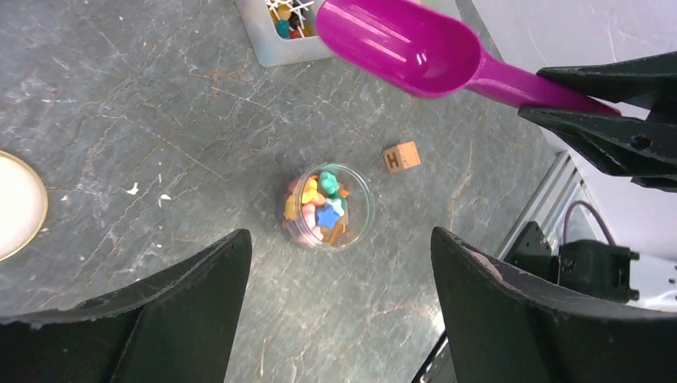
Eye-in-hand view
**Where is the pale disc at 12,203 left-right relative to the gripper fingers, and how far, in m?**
left by 0.236

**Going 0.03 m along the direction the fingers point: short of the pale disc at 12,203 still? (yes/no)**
Yes

